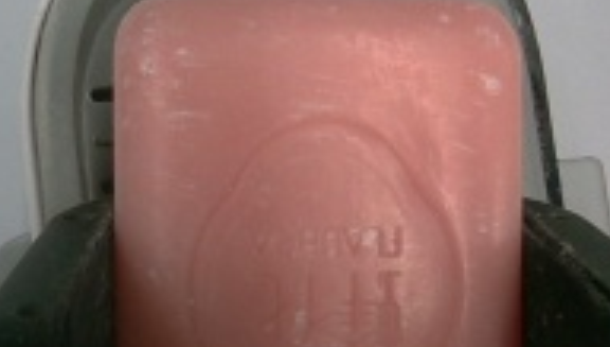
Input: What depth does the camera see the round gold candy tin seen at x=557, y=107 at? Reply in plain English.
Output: I don't see the round gold candy tin anywhere in the frame.
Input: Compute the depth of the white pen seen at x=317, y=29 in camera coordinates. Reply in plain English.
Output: I don't see any white pen in this image.
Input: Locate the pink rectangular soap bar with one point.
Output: x=316, y=297
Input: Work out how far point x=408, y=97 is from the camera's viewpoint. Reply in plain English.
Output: 8.5cm.
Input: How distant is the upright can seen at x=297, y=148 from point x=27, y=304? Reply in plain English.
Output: I can't find the upright can in this picture.
